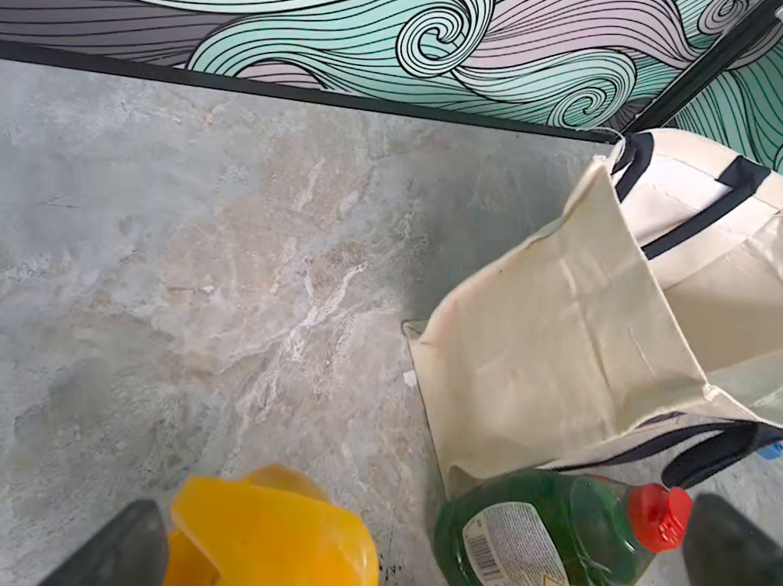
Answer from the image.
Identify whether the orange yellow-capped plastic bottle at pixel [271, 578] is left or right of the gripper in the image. left
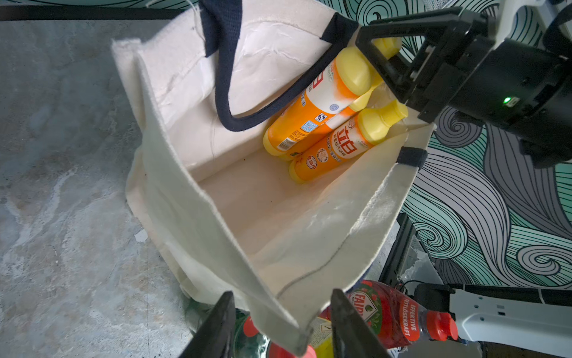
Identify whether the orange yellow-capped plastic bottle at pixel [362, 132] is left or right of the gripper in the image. right
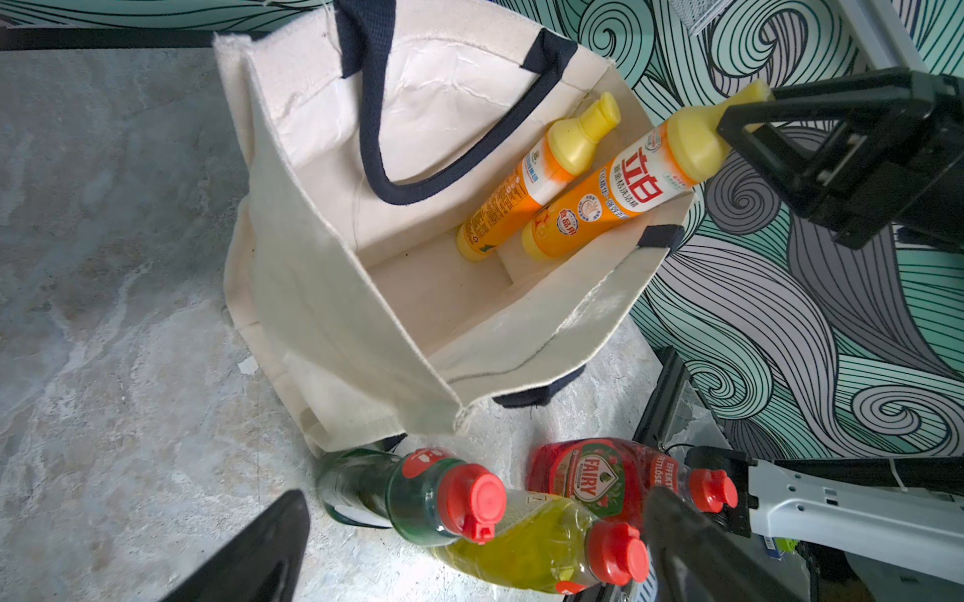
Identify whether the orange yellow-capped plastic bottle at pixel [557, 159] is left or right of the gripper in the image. right
